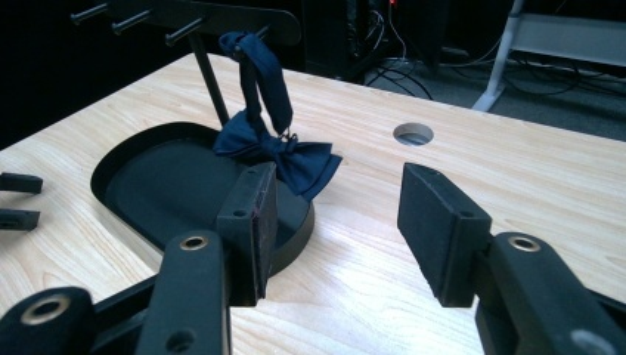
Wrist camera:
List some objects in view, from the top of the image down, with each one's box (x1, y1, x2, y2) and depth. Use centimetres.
- black metal rack: [71, 0, 301, 124]; 27.2 cm
- navy blue bow tie: [213, 33, 341, 201]; 27.1 cm
- black cable: [514, 58, 555, 83]; 170.3 cm

